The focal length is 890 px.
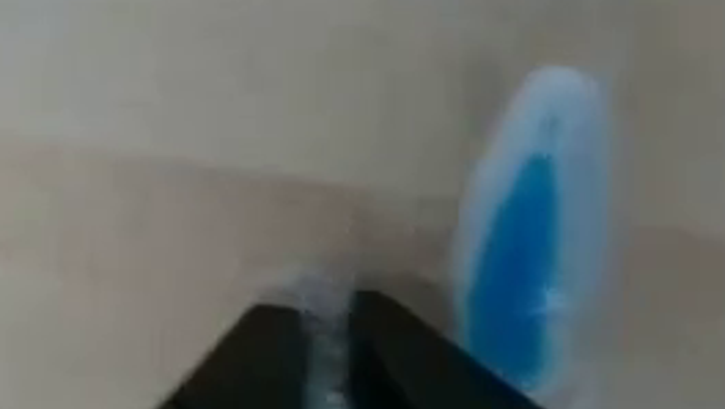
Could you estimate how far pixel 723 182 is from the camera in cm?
9.8

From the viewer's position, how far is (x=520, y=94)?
3.87 inches

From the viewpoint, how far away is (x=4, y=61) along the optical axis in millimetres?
107

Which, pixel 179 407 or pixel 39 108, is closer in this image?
pixel 179 407

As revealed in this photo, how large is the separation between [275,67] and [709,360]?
5.8cm

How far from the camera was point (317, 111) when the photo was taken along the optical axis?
0.336ft

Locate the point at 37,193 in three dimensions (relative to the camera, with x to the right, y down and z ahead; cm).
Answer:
(-4.3, -0.1, 11.2)

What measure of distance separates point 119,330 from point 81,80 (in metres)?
0.034

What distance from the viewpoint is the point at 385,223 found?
0.347 ft

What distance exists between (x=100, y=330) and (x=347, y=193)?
0.132ft

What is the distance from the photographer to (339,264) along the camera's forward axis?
10.8cm

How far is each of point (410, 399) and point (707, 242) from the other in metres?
0.041

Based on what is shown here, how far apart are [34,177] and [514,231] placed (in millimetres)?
60

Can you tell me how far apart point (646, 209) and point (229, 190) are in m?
0.047

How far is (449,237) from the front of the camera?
0.344ft

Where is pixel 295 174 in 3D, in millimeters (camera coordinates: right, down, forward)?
(-8, -4, 105)

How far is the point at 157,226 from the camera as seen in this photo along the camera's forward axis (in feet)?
0.363

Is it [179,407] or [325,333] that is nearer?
[179,407]

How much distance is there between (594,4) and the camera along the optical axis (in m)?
0.094

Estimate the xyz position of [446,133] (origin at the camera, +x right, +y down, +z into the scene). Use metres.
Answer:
(0.009, -0.008, 0.101)
